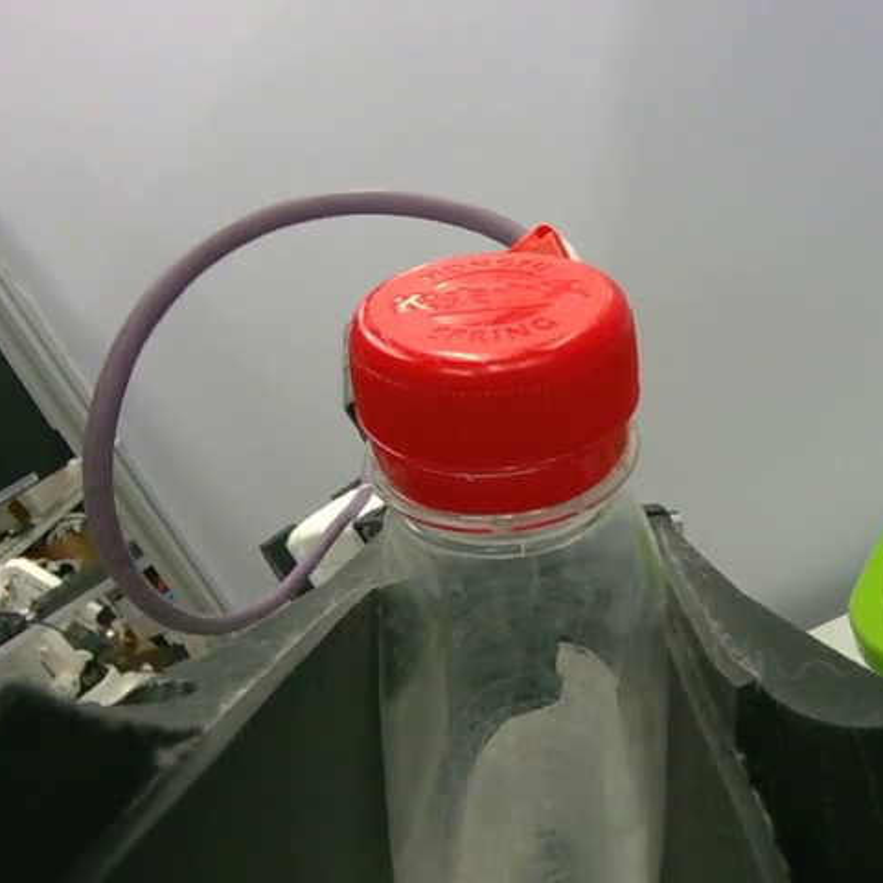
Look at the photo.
What's the minimum gripper opening that fits around the red cap @ 493,335 in cm? A rough figure will do.
Answer:
3 cm or so.
Find the depth of the red cap @ 493,335. Give it in cm. A rough figure will do.
Answer:
It's about 9 cm away.
